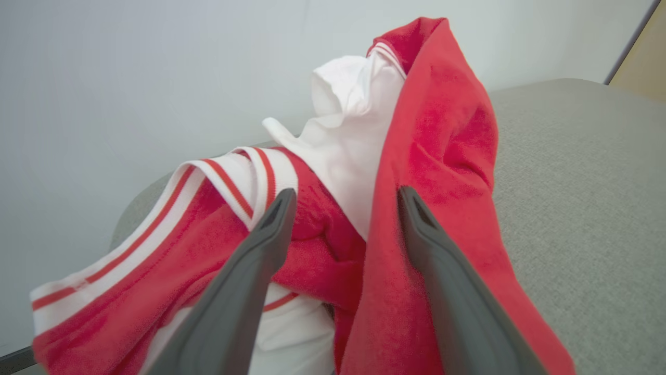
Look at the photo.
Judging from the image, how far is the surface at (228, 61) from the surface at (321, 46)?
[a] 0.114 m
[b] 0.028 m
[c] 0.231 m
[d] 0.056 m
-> [a]
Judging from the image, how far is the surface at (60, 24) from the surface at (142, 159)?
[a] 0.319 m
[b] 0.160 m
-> [b]
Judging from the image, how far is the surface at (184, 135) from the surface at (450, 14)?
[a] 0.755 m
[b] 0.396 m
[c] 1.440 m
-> [b]
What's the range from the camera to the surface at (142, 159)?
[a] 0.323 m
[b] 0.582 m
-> [a]
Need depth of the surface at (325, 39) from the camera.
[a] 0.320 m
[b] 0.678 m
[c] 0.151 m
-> [a]
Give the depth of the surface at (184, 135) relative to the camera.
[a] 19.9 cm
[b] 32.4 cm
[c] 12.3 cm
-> [b]
